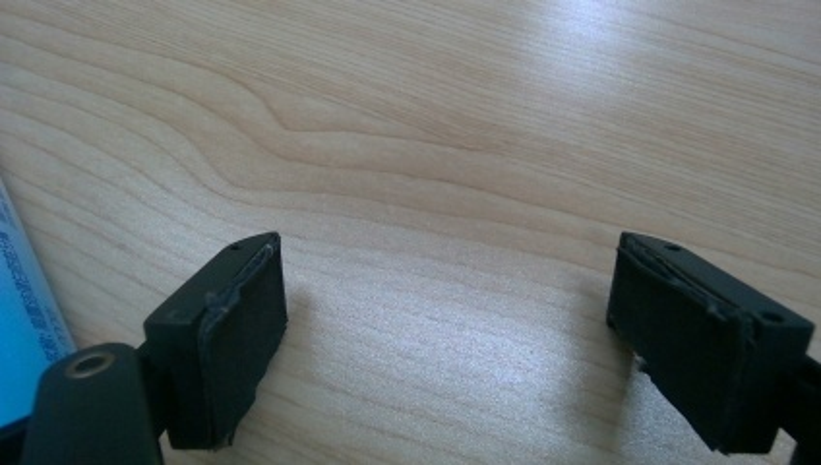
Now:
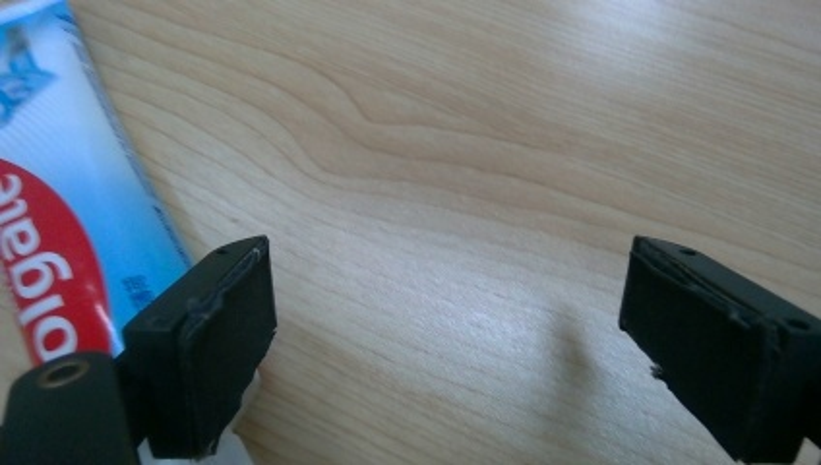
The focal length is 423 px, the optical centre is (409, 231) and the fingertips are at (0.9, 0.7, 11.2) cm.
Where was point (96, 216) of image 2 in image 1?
out of view
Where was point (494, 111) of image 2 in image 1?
[426, 113]
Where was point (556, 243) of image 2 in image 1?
[497, 253]
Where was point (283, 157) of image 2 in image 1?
[185, 172]
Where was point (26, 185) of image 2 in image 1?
out of view
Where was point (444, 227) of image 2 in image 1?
[368, 242]
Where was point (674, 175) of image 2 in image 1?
[624, 173]
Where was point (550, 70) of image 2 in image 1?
[487, 70]
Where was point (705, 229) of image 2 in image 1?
[661, 230]
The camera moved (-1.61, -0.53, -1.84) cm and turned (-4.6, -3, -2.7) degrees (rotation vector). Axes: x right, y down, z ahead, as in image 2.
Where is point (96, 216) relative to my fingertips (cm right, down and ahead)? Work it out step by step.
Match in image 1: out of view, so can't triangulate
Estimated depth ≈ 11.9 cm
Right of the camera = (x - centre x) · depth / focal length = (96 - 409) · 11.9 / 423 = -8.8 cm
Down from the camera = (y - centre y) · depth / focal length = (216 - 231) · 11.9 / 423 = -0.4 cm
Offset = (right, down, depth) - fingertips = (-8.8, -0.4, 11.9) - (0.9, 0.7, 11.2) = (-9.7, -1.1, 0.7) cm
Is that point where the fingertips would close? no
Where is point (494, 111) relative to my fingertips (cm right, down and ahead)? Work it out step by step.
Match in image 1: (426, 113)
Lens distortion: small
Corrected for the turn = (426, 113) rotated by (4.6, 3, 2.7) degrees = (456, 76)
Parallax in x = 456 - 494 = -38 px
Pixels from centre = 456 - 409 = 47 px
Depth = (focal length · move right - pixels from centre · move ahead) / parallax = (423 · (-1.61) - 47 · (-1.84)) / (-38) = (-681.03 - (-86.48)) / (-38) = -594.55 / (-38) = 15.6 cm
Right of the camera = (x - centre x) · depth / focal length = (494 - 409) · 15.6 / 423 = 3.1 cm
Down from the camera = (y - centre y) · depth / focal length = (111 - 231) · 15.6 / 423 = -4.4 cm
Offset = (right, down, depth) - fingertips = (3.1, -4.4, 15.6) - (0.9, 0.7, 11.2) = (2.2, -5.1, 4.4) cm
Is that point where the fingertips would close? no
